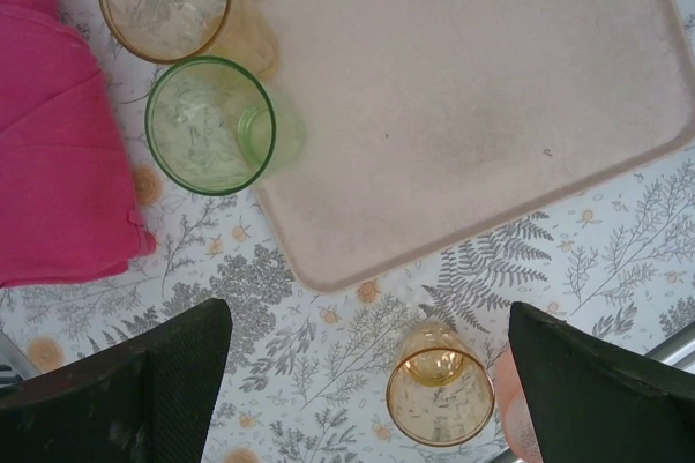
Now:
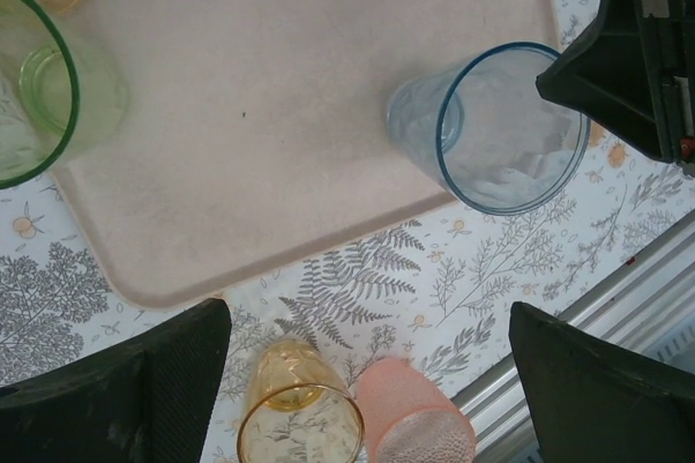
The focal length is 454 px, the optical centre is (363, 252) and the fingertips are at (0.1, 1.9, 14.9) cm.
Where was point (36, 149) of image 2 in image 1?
[246, 174]
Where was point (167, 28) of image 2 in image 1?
[330, 79]
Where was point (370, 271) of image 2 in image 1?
[501, 261]
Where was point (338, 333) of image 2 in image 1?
[475, 317]
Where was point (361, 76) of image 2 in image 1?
[482, 91]
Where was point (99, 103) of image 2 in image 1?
[285, 138]
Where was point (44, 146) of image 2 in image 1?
[251, 172]
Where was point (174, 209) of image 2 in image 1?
[337, 214]
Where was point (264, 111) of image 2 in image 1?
[403, 131]
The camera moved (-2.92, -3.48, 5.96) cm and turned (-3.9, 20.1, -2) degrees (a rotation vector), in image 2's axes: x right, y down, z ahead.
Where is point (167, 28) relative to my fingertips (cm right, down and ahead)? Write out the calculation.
In image 1: (330, 79)
Lens distortion: small
With the camera's turn undone = (330, 79) rotated by (3.9, -20.1, 2) degrees = (162, 20)
Disparity in y = 20 - 28 = -8 px, too small to triangulate
Depth by eye: about 29.5 cm
Right of the camera: about -12.9 cm
Down from the camera: about -14.8 cm
Offset = (right, down, depth) - fingertips = (-12.9, -14.8, 29.5) - (0.1, 1.9, 14.9) = (-13.0, -16.7, 14.6) cm
Would the fingertips close on that exact spot? no
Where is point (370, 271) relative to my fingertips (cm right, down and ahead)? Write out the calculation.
In image 1: (501, 261)
Lens distortion: small
With the camera's turn undone = (501, 261) rotated by (3.9, -20.1, 2) degrees = (338, 232)
Disparity in y = 232 - 271 = -39 px
Pixels from centre = 232 - 252 = -20 px
Depth = (focal length * move down - pixels from centre * move ahead) / disparity = (454 * (-3.48) - (-20) * 5.96) / (-39) = (-1579.92 - (-119.2)) / (-39) = -1460.72 / (-39) = 37.5 cm
Right of the camera = (x - centre x) * depth / focal length = (370 - 363) * 37.5 / 454 = 0.6 cm
Down from the camera = (y - centre y) * depth / focal length = (271 - 252) * 37.5 / 454 = 1.6 cm
Offset = (right, down, depth) - fingertips = (0.6, 1.6, 37.5) - (0.1, 1.9, 14.9) = (0.5, -0.3, 22.6) cm
Would the fingertips close on that exact spot? no
